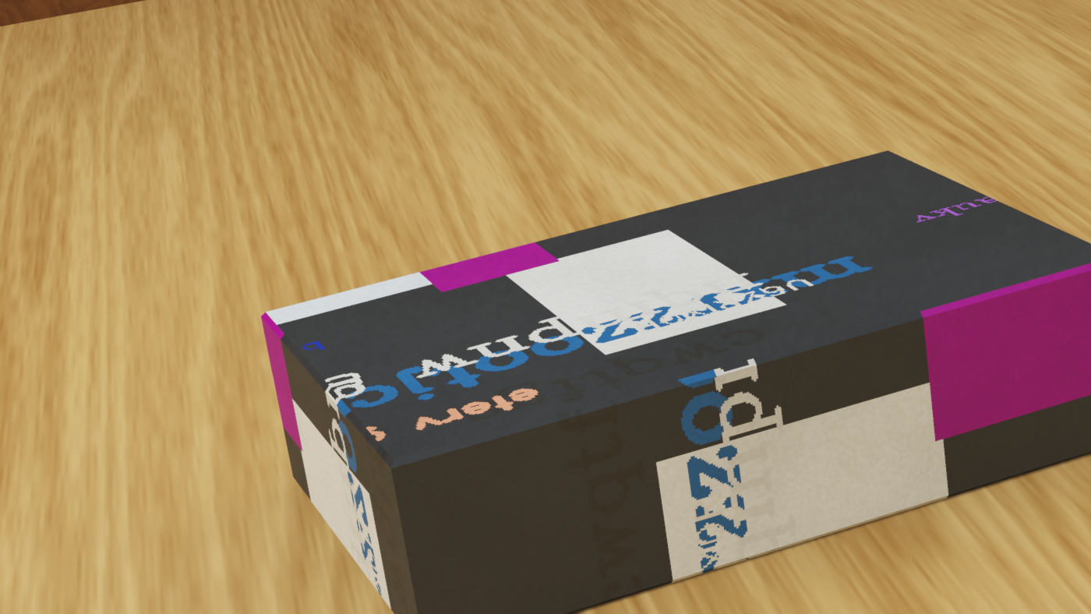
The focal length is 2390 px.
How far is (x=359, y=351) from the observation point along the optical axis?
376 mm

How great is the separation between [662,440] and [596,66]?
0.309 metres

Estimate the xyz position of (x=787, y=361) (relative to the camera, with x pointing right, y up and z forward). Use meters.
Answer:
(0.036, -0.008, 0.350)

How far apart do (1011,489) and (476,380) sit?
85 mm

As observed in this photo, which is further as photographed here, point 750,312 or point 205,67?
point 205,67

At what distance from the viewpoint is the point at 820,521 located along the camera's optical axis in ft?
1.182

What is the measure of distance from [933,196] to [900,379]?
57 mm

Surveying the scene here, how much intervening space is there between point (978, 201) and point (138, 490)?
0.503ft

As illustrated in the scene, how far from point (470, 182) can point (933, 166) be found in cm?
11.0

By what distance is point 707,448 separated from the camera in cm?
35.0

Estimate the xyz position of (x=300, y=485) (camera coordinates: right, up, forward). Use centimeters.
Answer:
(-4.2, -3.0, 40.6)

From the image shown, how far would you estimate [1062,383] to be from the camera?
1.210ft

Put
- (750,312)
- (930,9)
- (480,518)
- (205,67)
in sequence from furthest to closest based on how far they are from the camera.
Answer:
(205,67)
(930,9)
(750,312)
(480,518)

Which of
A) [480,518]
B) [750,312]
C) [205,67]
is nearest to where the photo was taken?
[480,518]

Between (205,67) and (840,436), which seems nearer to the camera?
(840,436)

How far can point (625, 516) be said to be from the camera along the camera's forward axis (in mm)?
348

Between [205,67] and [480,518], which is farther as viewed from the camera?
[205,67]

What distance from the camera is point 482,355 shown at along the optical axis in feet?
1.201

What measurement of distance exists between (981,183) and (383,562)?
0.202 metres

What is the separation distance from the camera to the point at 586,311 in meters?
0.378

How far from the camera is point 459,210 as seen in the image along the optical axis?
1.777ft

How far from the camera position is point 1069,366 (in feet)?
1.208

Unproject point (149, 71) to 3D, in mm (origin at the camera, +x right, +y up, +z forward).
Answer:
(-119, 71, 716)
